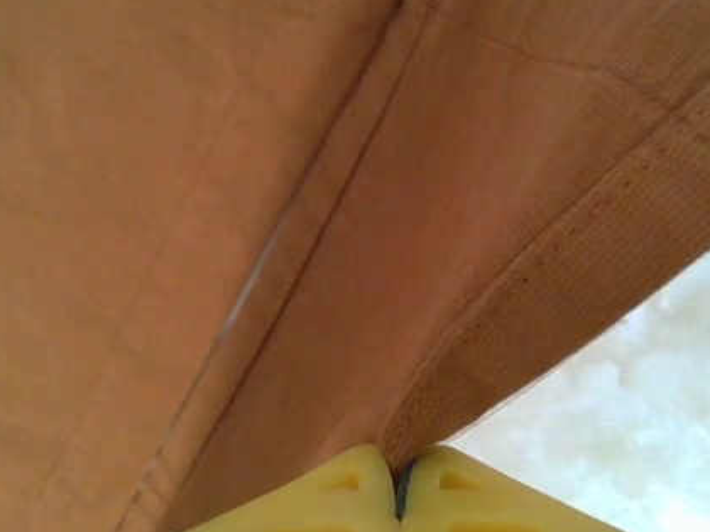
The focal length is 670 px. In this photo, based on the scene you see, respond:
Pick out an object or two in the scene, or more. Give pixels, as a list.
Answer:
- leg hem [666, 141]

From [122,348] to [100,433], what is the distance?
4.0 cm

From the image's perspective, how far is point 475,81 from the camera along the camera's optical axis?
197 millimetres

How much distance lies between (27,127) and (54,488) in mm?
155

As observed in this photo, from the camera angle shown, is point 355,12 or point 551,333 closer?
point 551,333

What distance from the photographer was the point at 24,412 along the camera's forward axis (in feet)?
0.98

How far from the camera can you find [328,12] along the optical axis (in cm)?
21.8

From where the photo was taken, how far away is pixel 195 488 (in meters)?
0.28

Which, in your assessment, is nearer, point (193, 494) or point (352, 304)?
point (352, 304)

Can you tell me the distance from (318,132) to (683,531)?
17.9 centimetres

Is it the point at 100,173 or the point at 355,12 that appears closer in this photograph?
the point at 355,12

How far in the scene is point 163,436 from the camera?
0.28 m

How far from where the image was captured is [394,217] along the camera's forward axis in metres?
0.22

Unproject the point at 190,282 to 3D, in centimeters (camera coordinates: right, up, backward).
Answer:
(-6.2, -0.6, -25.7)

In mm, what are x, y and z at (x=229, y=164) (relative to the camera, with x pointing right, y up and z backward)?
(-45, 37, -242)

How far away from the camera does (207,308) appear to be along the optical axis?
0.842 feet

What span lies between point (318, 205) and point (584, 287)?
15.8 cm

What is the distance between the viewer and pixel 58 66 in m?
0.26
